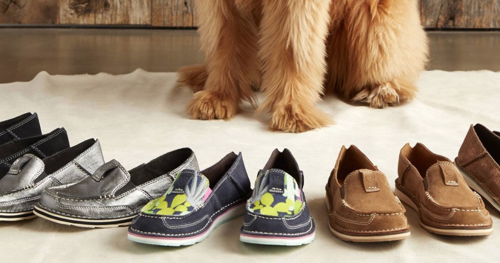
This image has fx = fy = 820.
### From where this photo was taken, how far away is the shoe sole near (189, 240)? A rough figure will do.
The camera is 110 cm from the shoe sole near (189, 240).

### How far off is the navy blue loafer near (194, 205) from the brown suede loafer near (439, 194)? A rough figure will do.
They're about 34 cm apart.

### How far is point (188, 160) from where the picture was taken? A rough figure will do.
It's 121 cm away.

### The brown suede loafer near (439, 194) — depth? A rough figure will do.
114 cm, roughly.

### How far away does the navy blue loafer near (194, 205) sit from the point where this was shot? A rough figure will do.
Approximately 111 cm.

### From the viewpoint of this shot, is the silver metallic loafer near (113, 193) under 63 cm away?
no

